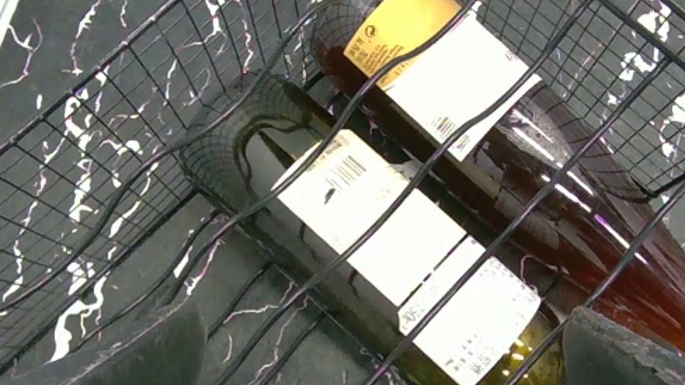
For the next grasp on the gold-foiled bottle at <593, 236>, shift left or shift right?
right
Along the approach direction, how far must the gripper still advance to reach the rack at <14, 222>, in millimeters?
approximately 144 mm
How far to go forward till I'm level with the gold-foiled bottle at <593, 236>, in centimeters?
approximately 10.6 cm
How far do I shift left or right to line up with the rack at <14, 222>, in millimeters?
left 210 mm
